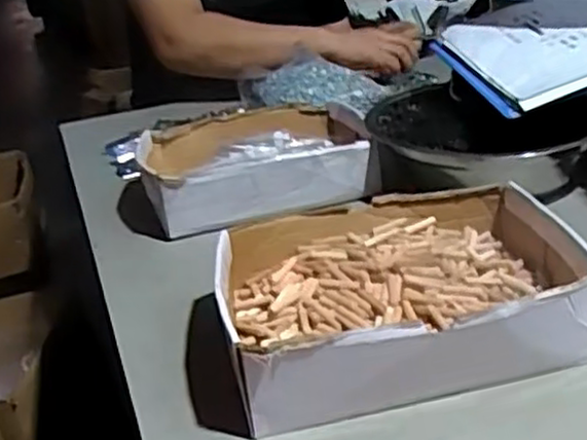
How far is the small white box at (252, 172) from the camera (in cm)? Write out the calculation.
Edge pixels: (145, 191), (368, 142)
Real size ≈ 25.3 cm
Apparent size = √((368 − 145)² + (191 − 142)²) = 228 px
Focal length ≈ 750 px
Distance = focal length × real size ÷ apparent size = 750 × 25.3 ÷ 228 = 83.2 cm
